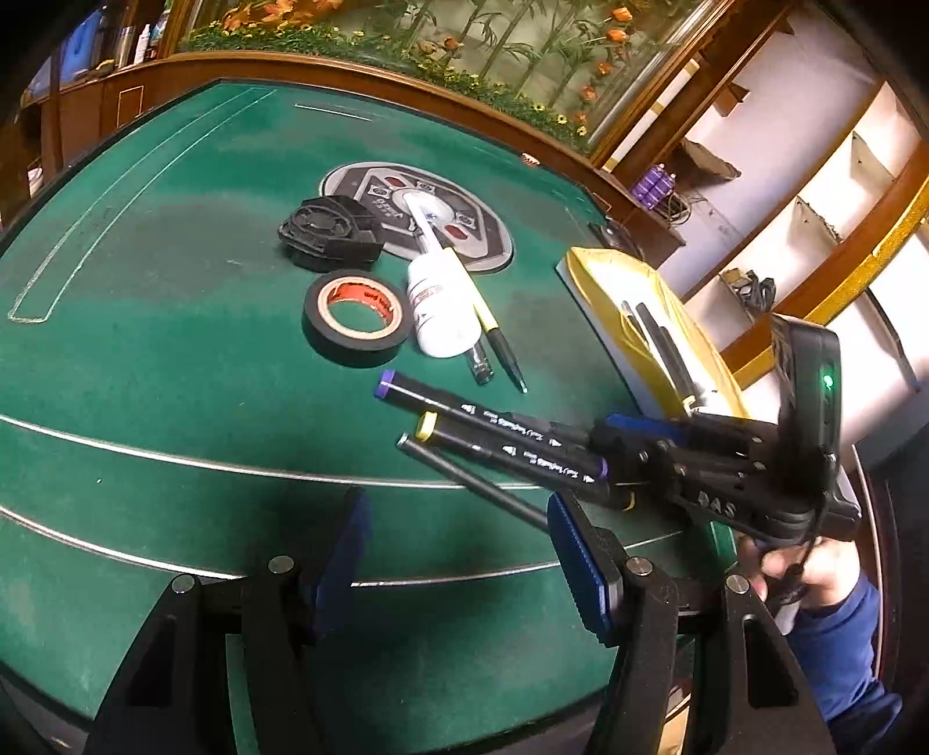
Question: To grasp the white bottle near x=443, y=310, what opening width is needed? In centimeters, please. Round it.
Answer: Probably around 3 centimeters.

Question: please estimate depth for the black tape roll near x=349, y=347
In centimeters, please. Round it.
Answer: About 16 centimeters.

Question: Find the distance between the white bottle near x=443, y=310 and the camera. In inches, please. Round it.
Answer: Estimated at 7 inches.

